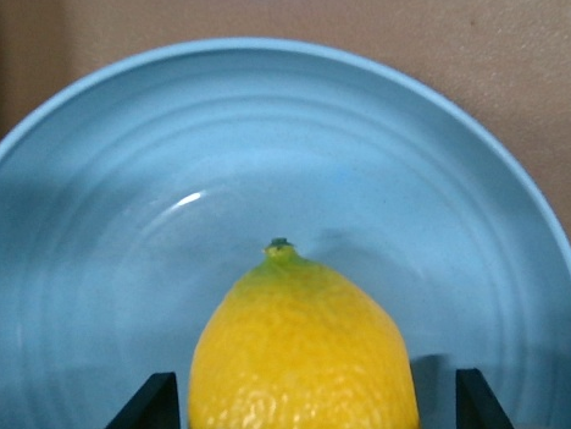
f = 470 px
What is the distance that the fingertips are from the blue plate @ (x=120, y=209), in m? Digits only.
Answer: 0.085
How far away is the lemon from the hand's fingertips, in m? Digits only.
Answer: 0.069
